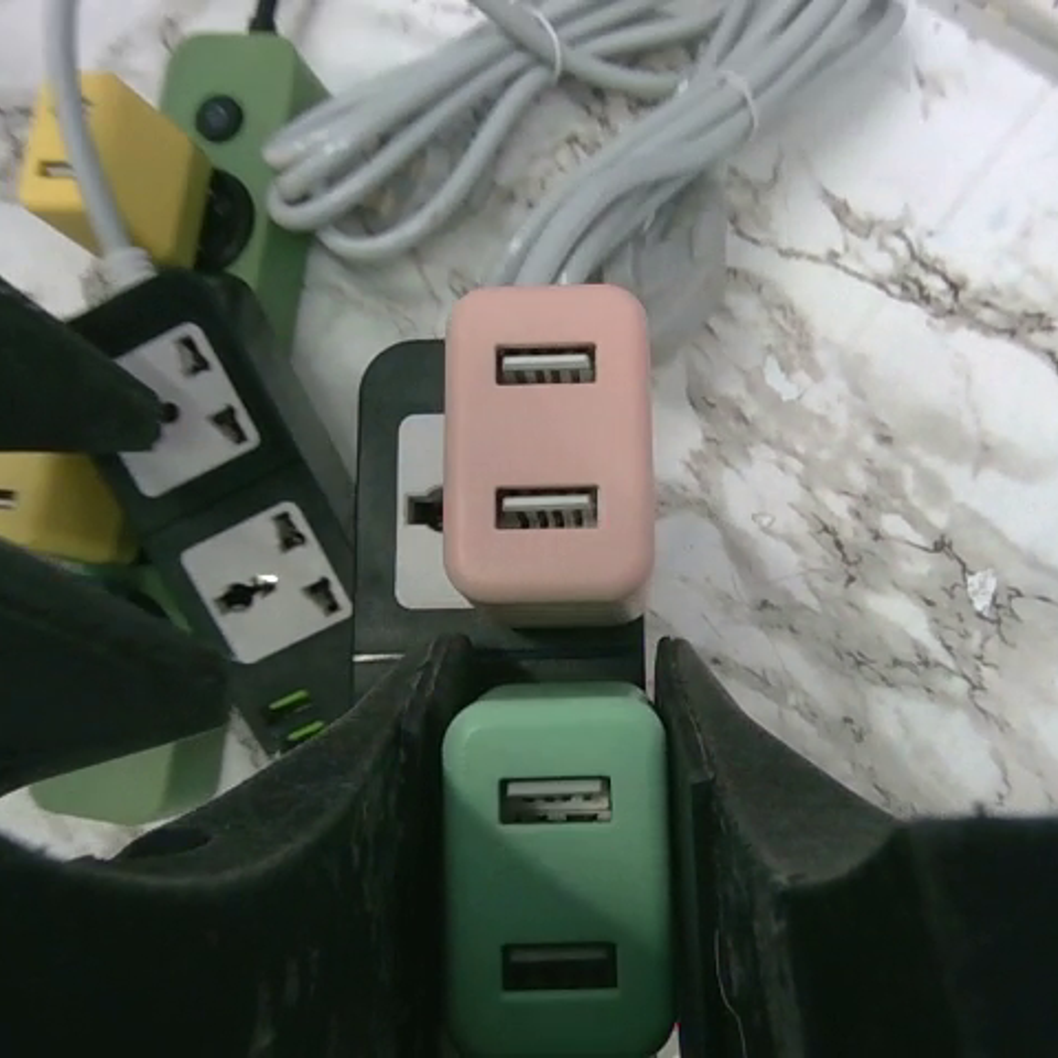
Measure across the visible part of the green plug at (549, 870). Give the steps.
True size ~ 2.5 cm
Edges: (447, 873), (670, 868)
Size in pixels = sqrt((670 - 447)**2 + (873 - 868)**2) = 223 px
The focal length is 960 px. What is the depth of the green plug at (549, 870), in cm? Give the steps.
Depth = focal length * true size / size in pixels = 960 * 2.5 / 223 = 10.8 cm
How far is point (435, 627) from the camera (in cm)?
15.7
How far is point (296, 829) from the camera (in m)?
0.075
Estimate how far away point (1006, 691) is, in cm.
27.5
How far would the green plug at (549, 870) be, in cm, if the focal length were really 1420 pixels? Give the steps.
Depth = focal length * true size / size in pixels = 1420 * 2.5 / 223 = 15.9 cm
